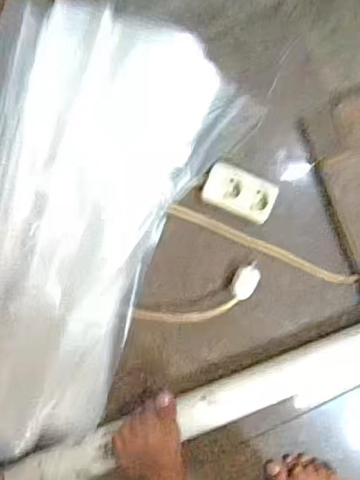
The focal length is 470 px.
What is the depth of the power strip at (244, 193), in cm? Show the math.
Endpoints: (206, 177), (274, 206)
True span ≈ 11.1 cm
Span in pixels = √((274 − 206)² + (206 − 177)²) = 74 px
Depth = focal length × true span / span in pixels = 470 × 11.1 / 74 = 70.5 cm
